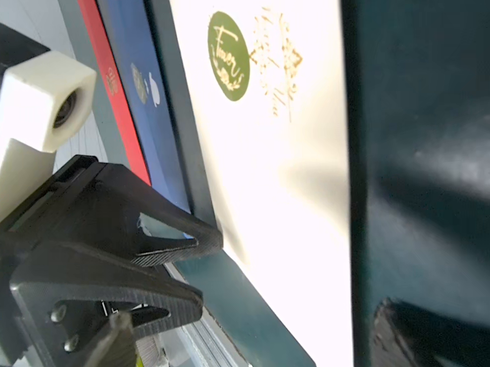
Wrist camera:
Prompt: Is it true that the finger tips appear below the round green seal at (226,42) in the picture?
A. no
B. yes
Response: B

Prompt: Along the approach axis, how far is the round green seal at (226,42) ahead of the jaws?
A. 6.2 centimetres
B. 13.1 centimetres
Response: A

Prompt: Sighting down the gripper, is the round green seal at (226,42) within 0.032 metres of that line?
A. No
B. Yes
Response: A

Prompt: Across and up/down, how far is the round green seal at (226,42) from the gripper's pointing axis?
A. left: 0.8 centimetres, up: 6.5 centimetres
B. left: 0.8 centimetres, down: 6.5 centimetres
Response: A

